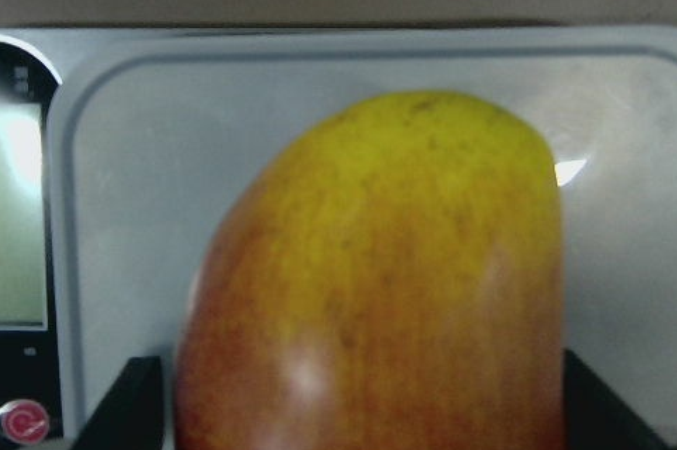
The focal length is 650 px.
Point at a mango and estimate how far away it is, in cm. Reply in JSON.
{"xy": [380, 286], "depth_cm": 11.2}
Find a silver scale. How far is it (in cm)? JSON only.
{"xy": [642, 159], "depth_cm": 14.1}
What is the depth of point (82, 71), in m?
0.14
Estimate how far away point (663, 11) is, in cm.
17.5
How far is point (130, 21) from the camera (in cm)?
17.5
